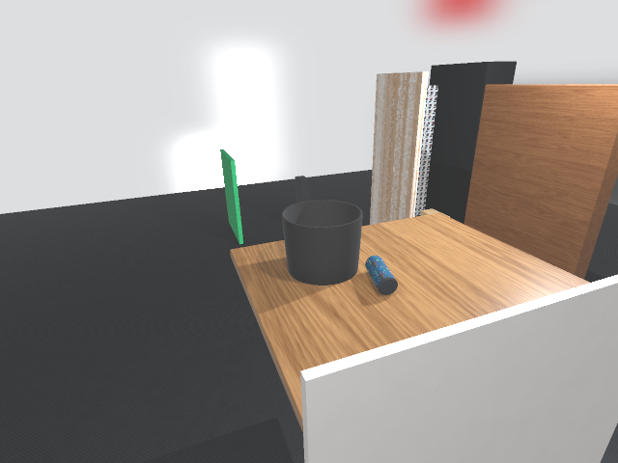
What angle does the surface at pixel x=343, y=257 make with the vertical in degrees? approximately 3 degrees
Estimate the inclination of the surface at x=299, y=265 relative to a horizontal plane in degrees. approximately 87 degrees
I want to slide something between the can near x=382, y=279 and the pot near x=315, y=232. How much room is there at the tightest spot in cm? approximately 2 cm
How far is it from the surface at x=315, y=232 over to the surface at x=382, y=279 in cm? approximately 21 cm
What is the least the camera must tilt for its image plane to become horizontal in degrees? approximately 67 degrees
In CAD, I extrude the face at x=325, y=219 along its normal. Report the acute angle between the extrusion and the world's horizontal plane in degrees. approximately 2 degrees
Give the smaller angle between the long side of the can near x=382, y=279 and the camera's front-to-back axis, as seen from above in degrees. approximately 6 degrees
